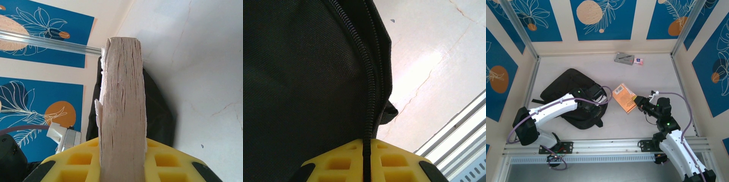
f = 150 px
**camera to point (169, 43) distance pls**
35.3 cm

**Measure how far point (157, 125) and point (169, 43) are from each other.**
19.4 cm

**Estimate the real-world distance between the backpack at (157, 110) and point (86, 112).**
59.5 cm

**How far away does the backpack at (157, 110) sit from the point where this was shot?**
32.5 cm

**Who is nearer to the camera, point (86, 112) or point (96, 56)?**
Point (86, 112)

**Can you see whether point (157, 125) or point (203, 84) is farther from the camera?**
Point (157, 125)

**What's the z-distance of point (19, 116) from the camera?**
73.0 cm

